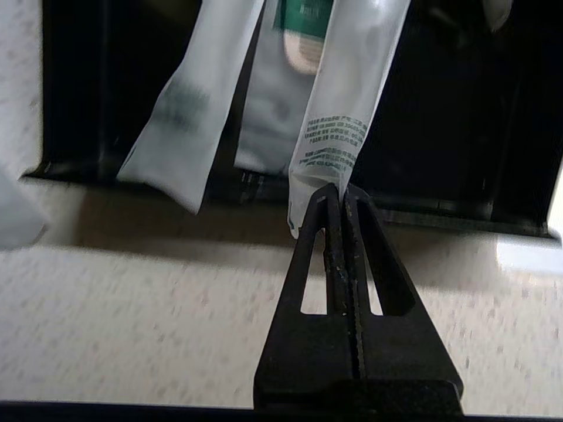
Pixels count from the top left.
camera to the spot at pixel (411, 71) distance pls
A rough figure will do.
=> 18 cm
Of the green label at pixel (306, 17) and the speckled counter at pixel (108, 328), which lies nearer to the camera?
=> the green label
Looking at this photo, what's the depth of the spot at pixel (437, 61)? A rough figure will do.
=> 18 cm
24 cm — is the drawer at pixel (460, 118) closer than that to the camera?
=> yes
